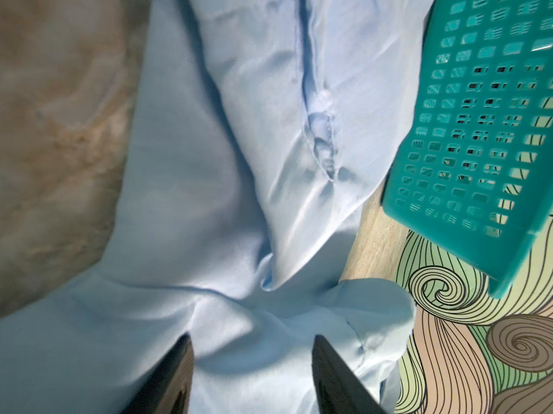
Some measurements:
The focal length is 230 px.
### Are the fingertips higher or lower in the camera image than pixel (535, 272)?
In the camera image, the fingertips appear lower than pixel (535, 272).

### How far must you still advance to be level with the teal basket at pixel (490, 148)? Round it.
Still 11cm.

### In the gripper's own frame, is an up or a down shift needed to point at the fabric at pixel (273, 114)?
It's up in the gripper's frame.

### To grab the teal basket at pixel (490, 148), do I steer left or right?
Right, judging by the image.

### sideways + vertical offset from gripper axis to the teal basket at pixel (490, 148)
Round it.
You'd move 18cm right and 5cm up.

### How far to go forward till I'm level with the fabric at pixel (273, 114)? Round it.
About 2cm.

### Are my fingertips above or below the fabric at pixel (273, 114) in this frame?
The fingertips appear below the fabric at pixel (273, 114) in the frame.

